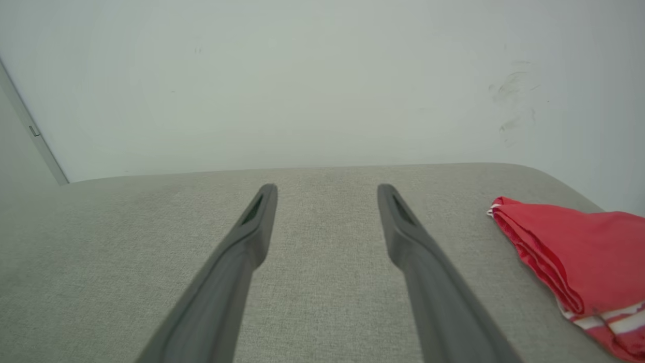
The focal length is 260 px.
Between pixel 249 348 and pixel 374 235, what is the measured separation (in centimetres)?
17.3

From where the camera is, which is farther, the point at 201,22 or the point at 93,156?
the point at 93,156

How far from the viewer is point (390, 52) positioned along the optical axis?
0.562m

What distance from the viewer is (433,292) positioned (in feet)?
0.221

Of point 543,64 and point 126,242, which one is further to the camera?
point 543,64

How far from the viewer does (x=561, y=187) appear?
39.2 cm

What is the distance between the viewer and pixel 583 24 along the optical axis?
1.579 feet

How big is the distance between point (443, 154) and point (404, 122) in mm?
136

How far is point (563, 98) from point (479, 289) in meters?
0.586

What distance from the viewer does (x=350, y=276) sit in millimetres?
259

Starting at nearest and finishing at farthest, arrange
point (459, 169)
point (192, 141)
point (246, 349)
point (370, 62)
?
point (246, 349) → point (459, 169) → point (370, 62) → point (192, 141)

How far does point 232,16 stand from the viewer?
57.6 centimetres

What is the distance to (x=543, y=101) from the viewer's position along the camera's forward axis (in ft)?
1.837

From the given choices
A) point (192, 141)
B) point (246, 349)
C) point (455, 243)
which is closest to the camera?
point (246, 349)

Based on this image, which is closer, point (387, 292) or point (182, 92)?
point (387, 292)

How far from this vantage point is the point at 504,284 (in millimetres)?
239

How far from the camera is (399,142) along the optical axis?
2.146 feet

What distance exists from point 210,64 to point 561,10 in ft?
2.575

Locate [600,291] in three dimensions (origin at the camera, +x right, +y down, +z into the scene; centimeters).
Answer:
(22.1, 8.8, 19.0)

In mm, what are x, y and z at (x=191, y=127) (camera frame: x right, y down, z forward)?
(-373, -154, 719)

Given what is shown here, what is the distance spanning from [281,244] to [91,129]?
860mm

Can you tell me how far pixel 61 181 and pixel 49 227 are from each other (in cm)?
69.5

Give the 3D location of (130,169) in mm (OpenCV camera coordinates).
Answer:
(-635, -41, 826)
